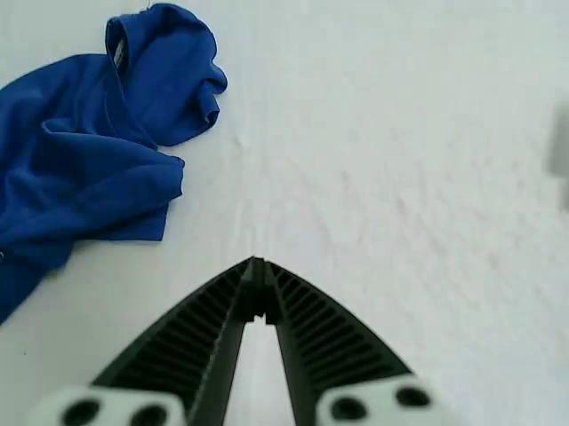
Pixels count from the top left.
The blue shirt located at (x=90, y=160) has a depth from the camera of 28 cm.
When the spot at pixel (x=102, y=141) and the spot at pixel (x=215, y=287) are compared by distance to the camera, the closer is the spot at pixel (x=215, y=287).
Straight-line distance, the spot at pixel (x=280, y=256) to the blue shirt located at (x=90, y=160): 15 cm.
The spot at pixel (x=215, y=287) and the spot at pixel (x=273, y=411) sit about 19 cm from each other.
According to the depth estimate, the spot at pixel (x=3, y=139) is 28 cm from the camera.
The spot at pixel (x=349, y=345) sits 9 cm from the camera.
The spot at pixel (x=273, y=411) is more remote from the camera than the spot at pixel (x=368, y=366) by 18 cm.
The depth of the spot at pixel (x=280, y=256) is 29 cm.
